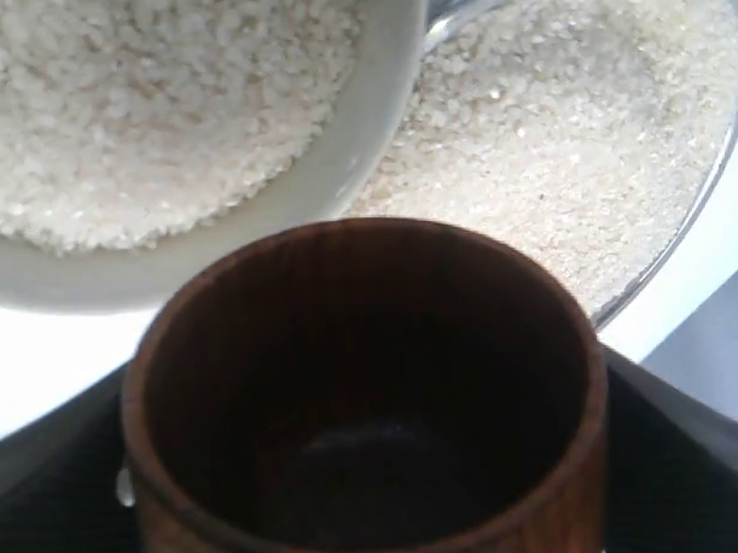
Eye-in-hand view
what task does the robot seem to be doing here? it seems to be handling a cup near containers of white grains, maybe to scoop or pour them.
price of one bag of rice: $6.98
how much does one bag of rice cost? one bag of rice costs $6.98.
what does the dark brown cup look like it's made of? it looks like it's made of wood.
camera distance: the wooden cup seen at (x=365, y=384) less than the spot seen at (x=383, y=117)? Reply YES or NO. YES.
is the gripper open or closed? partly open, around the cup
